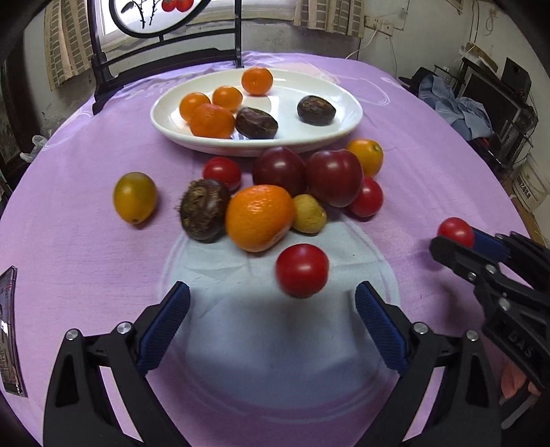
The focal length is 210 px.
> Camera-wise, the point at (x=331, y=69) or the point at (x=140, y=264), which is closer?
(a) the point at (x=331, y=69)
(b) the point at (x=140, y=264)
(b) the point at (x=140, y=264)
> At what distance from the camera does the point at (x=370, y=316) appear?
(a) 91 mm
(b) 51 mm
(a) 91 mm
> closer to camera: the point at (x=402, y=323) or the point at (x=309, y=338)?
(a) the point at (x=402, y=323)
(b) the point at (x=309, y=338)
(a) the point at (x=402, y=323)
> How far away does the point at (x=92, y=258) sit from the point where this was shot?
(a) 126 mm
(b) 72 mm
(a) 126 mm
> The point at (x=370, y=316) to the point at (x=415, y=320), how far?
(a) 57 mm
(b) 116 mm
(a) 57 mm
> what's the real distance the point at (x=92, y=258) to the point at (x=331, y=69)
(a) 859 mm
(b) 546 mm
(b) 546 mm
